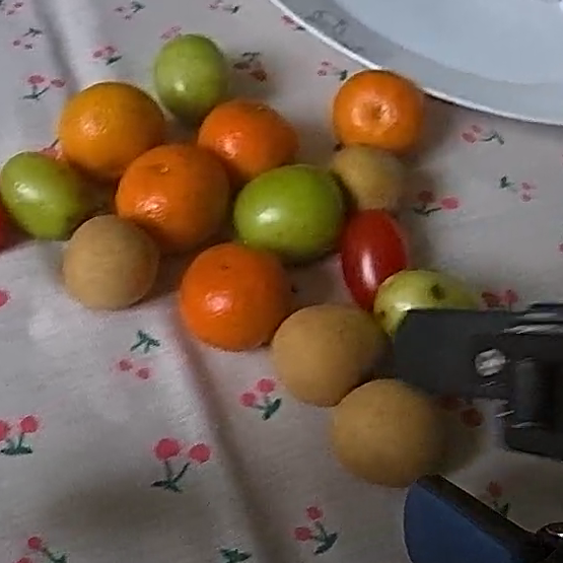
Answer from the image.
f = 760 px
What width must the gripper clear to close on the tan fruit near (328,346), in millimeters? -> 28 millimeters.
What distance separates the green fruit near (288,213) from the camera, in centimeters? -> 21.4 centimeters.
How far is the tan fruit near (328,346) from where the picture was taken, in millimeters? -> 189 millimeters.
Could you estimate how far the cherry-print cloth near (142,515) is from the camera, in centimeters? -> 18.3 centimeters.
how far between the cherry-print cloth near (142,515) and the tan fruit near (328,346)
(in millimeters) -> 63 millimeters.
